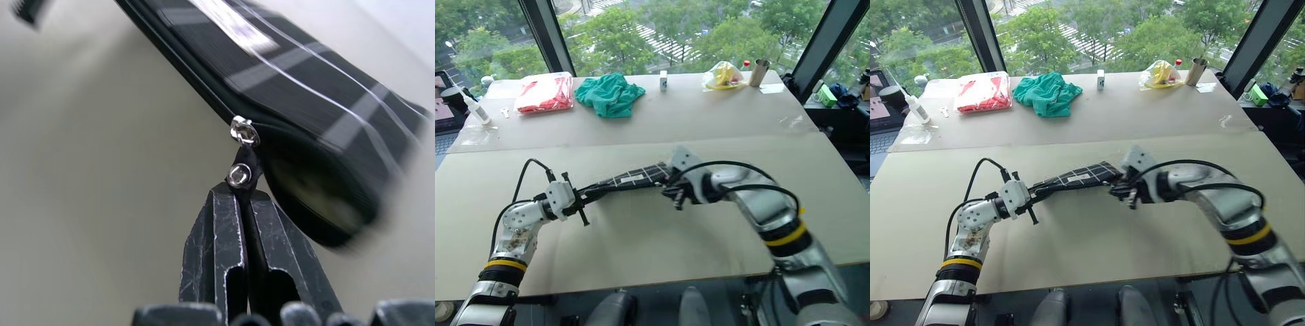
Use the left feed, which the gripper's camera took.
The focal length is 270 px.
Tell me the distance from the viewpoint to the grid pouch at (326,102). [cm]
12 cm.
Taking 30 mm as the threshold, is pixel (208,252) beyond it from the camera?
Yes.
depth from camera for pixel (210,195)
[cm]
8 cm.
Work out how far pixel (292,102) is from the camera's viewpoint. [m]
0.11 m.
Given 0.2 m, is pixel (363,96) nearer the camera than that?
Yes.
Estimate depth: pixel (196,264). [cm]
6 cm.
